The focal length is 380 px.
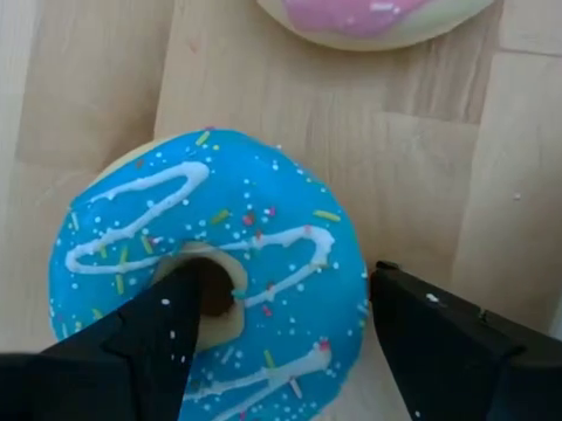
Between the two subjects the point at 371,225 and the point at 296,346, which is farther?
the point at 371,225

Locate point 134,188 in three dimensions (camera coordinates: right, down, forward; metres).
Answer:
(-0.034, -0.005, 0.086)

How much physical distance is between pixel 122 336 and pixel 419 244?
3.22 inches

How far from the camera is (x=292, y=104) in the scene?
0.362ft

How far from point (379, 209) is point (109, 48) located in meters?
0.095

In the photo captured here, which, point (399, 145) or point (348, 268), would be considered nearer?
point (348, 268)

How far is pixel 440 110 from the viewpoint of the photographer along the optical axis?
0.108 m

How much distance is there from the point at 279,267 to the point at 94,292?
0.146ft

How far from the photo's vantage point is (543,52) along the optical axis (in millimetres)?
106

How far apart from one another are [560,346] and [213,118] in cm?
9.4

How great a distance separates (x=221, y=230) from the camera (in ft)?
0.280

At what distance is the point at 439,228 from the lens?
0.109 m

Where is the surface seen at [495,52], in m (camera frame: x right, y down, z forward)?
(0.058, -0.043, 0.107)

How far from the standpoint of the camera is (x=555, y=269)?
0.354ft

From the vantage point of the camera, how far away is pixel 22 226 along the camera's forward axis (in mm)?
116

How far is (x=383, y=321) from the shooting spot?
0.099 m

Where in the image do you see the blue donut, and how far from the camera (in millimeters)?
(259,222), 85 millimeters
